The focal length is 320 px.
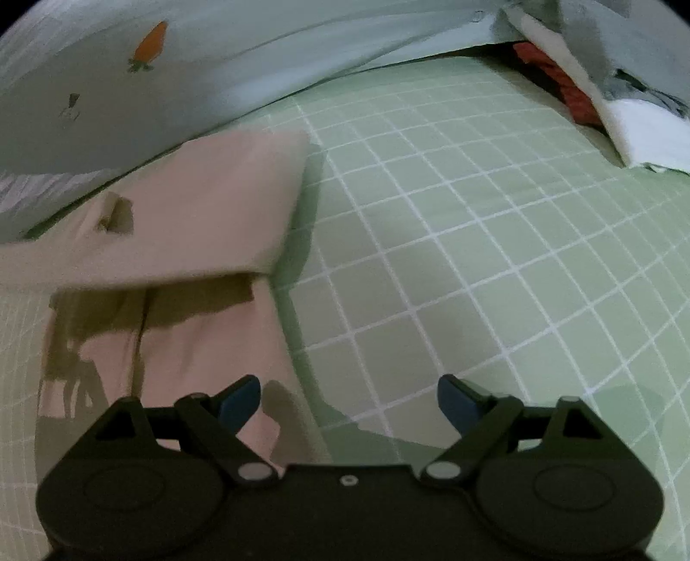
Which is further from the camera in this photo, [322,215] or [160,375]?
[322,215]

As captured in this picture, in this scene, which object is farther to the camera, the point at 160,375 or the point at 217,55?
the point at 217,55

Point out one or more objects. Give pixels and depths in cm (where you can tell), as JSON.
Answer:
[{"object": "green checked sheet", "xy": [475, 259], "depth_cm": 19.8}, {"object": "pink garment", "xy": [207, 216]}]

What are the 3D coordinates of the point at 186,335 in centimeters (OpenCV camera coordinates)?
(-11.0, 2.5, 19.2)

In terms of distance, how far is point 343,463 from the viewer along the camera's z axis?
145 mm

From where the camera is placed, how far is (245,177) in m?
0.27

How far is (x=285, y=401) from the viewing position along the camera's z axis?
0.506ft

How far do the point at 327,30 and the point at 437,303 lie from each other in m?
0.35

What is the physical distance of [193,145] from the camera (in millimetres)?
336

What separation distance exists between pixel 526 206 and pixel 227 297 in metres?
0.23

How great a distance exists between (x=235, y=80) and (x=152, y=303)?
0.941 feet

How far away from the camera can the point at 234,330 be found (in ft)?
0.62

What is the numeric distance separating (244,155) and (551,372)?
1.063 feet

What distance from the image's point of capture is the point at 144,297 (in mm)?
209

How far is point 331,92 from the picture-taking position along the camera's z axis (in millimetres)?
357

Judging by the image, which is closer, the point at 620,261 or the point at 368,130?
the point at 620,261

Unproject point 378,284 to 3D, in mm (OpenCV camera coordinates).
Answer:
(16, -8, 197)

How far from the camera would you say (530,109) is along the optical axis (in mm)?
304
